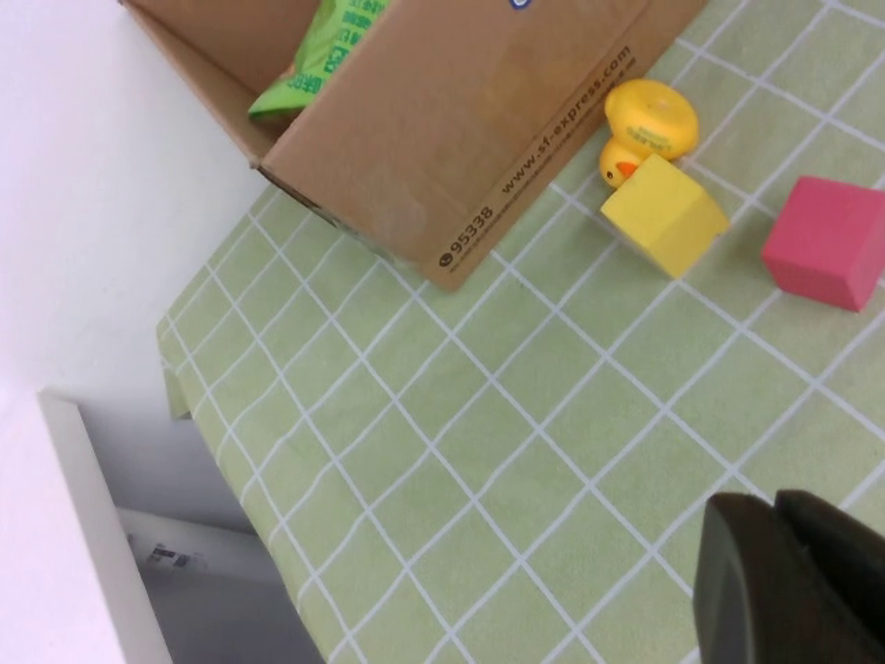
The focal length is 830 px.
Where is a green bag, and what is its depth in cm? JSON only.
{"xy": [342, 21], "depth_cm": 42.3}
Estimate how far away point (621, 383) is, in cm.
40.2
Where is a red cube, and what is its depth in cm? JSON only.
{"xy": [824, 248], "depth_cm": 33.3}
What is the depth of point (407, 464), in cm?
45.6
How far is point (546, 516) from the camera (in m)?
0.400
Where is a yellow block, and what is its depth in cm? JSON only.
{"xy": [671, 220], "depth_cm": 37.7}
